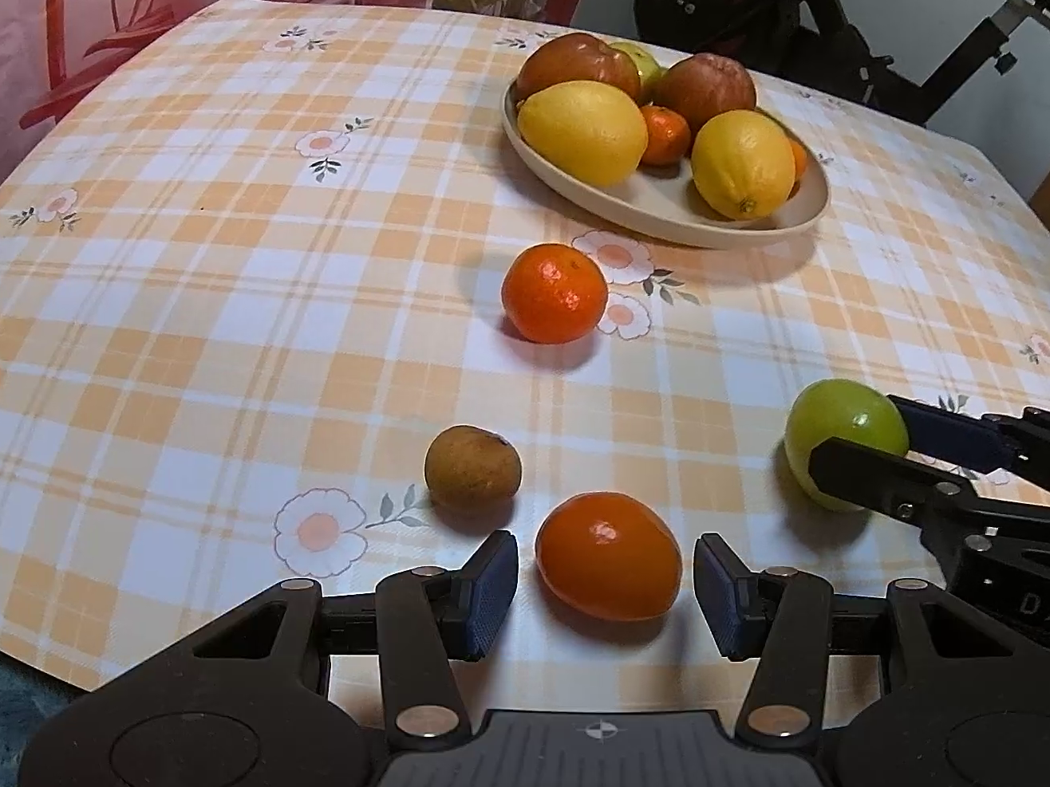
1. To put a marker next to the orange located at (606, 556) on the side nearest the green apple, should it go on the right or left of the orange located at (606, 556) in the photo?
Right
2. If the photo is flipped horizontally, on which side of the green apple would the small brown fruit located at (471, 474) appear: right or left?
Right
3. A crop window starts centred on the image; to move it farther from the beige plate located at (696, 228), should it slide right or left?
Left
